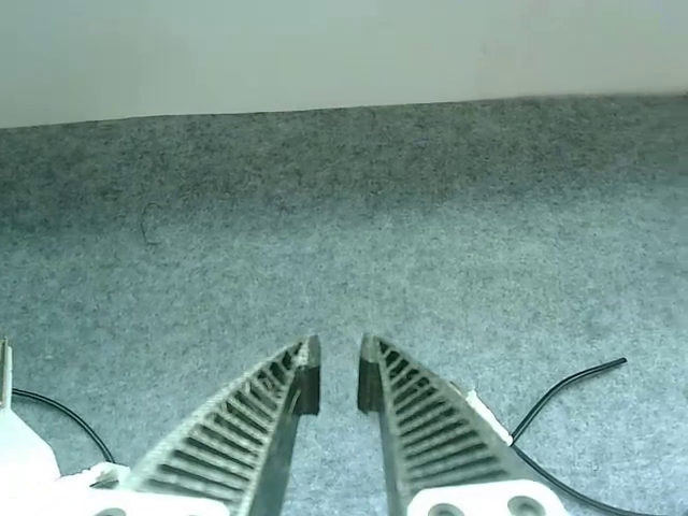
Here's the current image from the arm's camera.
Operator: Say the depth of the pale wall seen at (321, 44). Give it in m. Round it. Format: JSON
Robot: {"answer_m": 0.36}
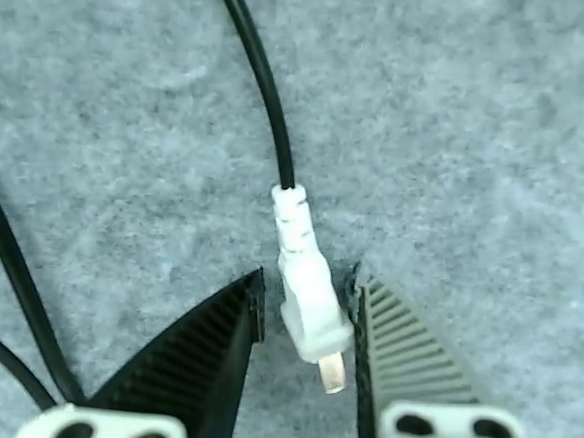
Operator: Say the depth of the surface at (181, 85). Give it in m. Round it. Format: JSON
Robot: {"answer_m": 0.12}
